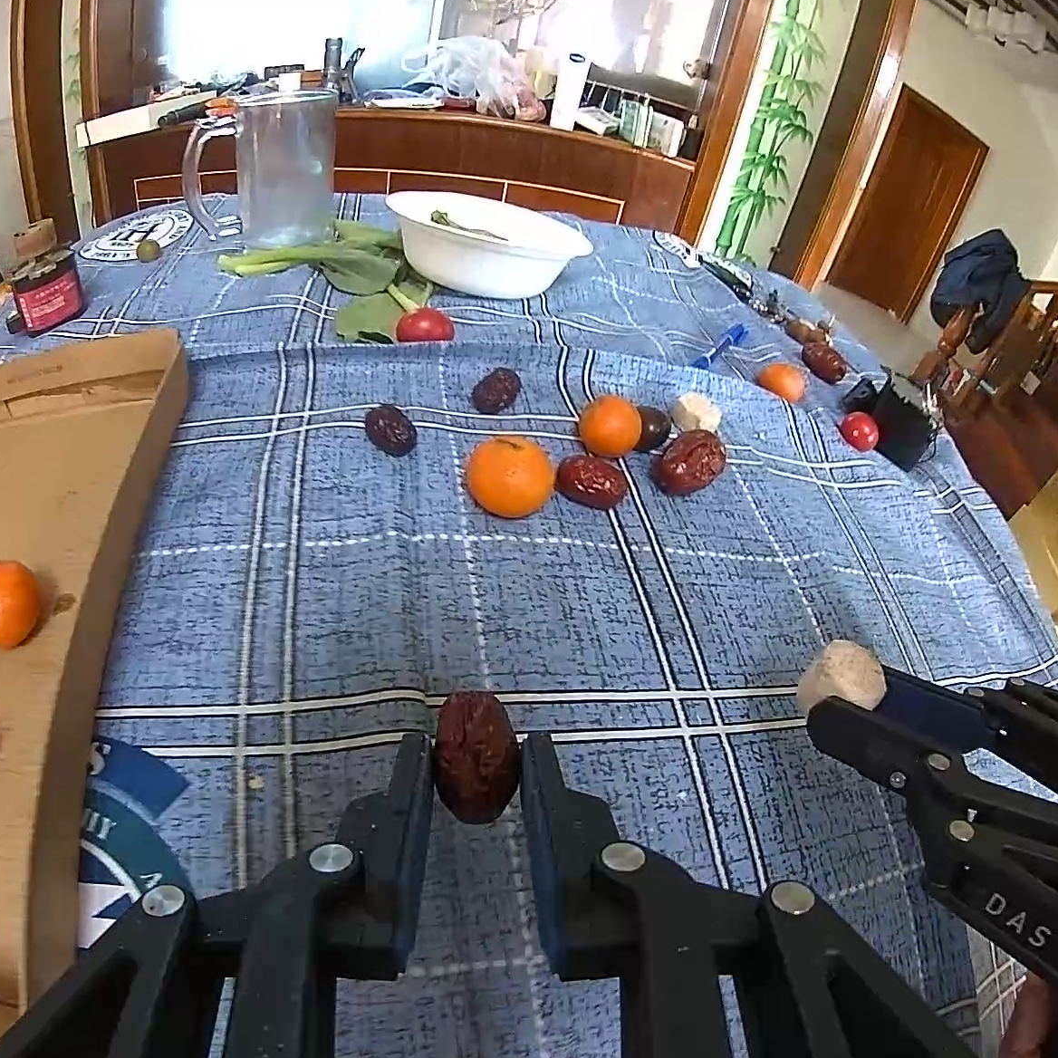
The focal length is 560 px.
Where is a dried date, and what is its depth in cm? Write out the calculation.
Location: (477, 755)
Edges: (477, 691), (477, 823)
Size in pixels = 823 - 691 = 132 px
Real size ≈ 2.9 cm
Depth = focal length × real size / size in pixels = 560 × 2.9 / 132 = 12.3 cm
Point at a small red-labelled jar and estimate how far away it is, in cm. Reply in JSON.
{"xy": [45, 289], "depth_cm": 26.8}
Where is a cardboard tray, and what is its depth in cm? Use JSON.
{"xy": [118, 502], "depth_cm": 16.8}
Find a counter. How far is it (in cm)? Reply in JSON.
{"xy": [661, 629], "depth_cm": 21.1}
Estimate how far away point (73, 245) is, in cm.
38.9
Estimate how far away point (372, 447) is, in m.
0.246
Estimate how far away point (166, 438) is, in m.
0.220
